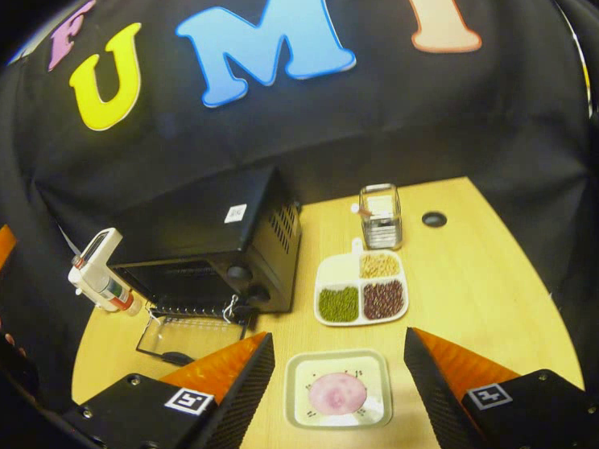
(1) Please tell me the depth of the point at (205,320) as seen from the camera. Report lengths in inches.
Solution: Close to 18.3 inches.
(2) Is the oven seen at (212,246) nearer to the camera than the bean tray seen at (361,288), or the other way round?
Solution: Pretty sure it's the oven.
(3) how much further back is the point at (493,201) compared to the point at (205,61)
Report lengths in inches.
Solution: It's 5.3 inches deeper.
